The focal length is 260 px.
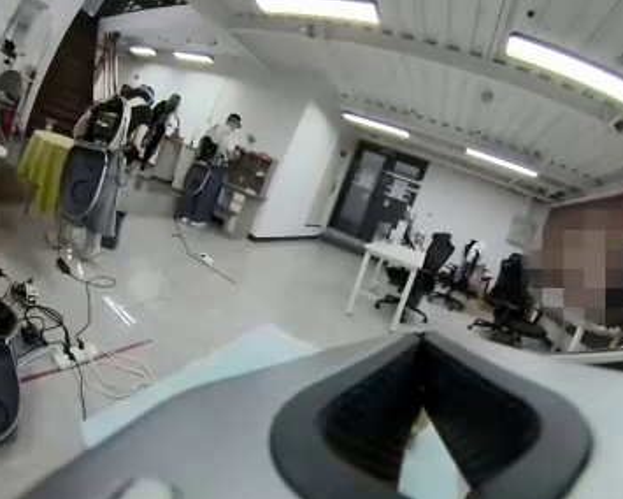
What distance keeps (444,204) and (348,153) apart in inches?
83.62

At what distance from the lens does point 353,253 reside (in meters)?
5.396

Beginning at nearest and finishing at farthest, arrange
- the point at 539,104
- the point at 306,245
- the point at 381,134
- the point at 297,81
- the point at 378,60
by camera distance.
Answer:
the point at 539,104 → the point at 378,60 → the point at 297,81 → the point at 381,134 → the point at 306,245

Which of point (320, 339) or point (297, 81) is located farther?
point (297, 81)

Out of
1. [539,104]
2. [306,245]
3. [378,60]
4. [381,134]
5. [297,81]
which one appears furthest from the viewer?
[306,245]

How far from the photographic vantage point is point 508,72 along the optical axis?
5.146 feet

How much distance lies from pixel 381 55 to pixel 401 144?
205.9 cm

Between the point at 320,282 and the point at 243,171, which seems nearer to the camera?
the point at 320,282

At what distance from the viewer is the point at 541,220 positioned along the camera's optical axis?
140.07 inches

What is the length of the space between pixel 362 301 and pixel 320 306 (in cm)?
64.4

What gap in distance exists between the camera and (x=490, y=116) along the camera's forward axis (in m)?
2.618

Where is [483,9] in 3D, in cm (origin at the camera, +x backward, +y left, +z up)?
(-117.6, -110.9, 179.2)

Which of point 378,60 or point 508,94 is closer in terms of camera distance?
point 508,94

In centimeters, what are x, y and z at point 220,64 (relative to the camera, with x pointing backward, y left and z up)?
(-439.3, 191.6, 324.0)

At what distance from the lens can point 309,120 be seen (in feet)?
13.319

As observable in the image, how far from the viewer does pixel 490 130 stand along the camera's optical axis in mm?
2964

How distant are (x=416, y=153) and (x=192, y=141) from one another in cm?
392.7

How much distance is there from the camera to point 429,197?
14.094 ft

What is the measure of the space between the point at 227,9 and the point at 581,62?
3.933m

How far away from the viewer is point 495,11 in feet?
3.685

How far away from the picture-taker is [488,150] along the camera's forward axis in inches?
128.44

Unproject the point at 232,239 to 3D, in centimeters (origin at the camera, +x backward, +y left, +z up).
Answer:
(-398.9, 112.8, 12.3)

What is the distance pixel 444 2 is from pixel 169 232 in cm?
369.4
